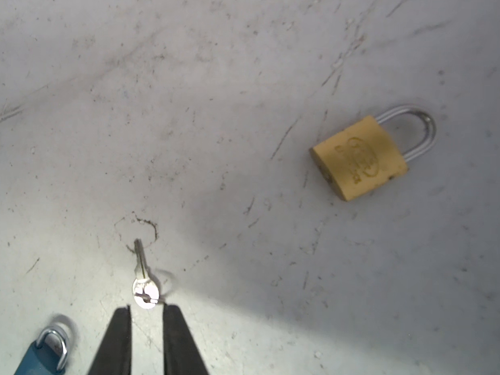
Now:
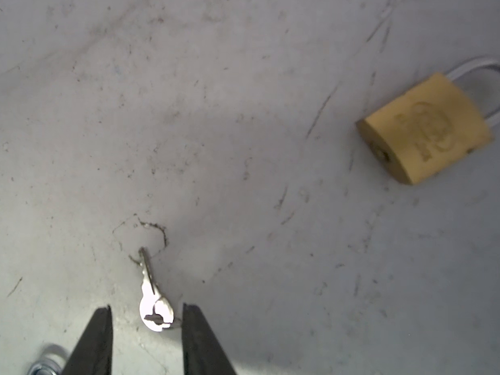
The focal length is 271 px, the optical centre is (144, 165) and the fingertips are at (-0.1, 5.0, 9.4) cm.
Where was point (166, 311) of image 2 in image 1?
[153, 291]
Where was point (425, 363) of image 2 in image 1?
[356, 346]
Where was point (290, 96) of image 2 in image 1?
[260, 125]
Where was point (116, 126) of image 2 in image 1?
[122, 139]
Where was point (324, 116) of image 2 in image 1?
[286, 142]
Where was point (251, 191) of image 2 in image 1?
[226, 199]
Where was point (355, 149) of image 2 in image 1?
[309, 170]
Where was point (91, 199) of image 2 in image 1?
[98, 197]
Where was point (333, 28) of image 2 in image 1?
[297, 73]
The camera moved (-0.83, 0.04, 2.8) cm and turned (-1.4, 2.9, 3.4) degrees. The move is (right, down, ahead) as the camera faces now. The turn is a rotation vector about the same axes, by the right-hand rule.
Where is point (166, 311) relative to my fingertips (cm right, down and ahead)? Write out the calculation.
Same point in image 1: (153, 291)
Lens distortion: small
Corrected for the turn = (153, 291) rotated by (1.4, -2.9, -3.4) degrees = (146, 283)
Disparity in y = 283 − 311 = -28 px
Pixels from centre = 283 − 165 = 118 px
Depth = (focal length × move down − pixels from centre × move ahead) ÷ disparity = (271 × 0.04 − 118 × 2.8) ÷ (-28) = (10.84 − 330.4) ÷ (-28) = -319.56 ÷ (-28) = 11.4 cm
Right of the camera ≈ 0.9 cm
Down from the camera ≈ 5.7 cm
From the fingertips = (right, down, depth) − fingertips = (0.9, 5.7, 11.4) − (-0.1, 5.0, 9.4) = (1.0, 0.7, 2.0) cm
Would the fingertips close on that exact spot? maybe
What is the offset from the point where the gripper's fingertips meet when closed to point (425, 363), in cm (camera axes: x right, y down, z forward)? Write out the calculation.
Same point in image 1: (356, 346)
Lens distortion: small
Corrected for the turn = (356, 346) rotated by (1.4, -2.9, -3.4) degrees = (341, 318)
Disparity in x = 341 − 425 = -84 px
Pixels from centre = 341 − 144 = 197 px
Depth = (focal length × move right − pixels from centre × move ahead) ÷ disparity = (271 × (-0.83) − 197 × 2.8) ÷ (-84) = (-224.93 − 551.6) ÷ (-84) = -776.53 ÷ (-84) = 9.2 cm
Right of the camera ≈ 9.5 cm
Down from the camera ≈ 6.3 cm
From the fingertips = (right, down, depth) − fingertips = (9.5, 6.3, 9.2) − (-0.1, 5.0, 9.4) = (9.6, 1.3, -0.2) cm
Would the fingertips close on that exact spot? no
